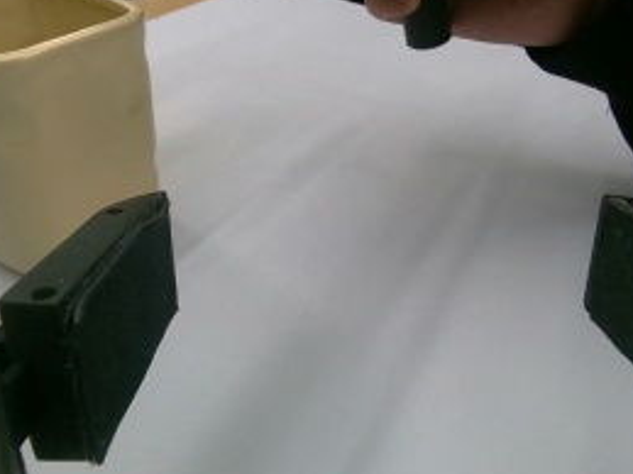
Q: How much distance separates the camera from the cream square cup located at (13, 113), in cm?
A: roughly 19.2 centimetres
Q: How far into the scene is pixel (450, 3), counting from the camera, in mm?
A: roughly 264 millimetres
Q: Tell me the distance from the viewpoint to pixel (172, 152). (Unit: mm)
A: roughly 346 millimetres
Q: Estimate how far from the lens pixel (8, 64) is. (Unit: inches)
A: roughly 7.1 inches
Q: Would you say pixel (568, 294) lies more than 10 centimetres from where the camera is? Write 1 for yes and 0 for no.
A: 1
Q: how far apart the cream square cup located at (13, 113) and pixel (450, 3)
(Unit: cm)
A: roughly 20.6 centimetres
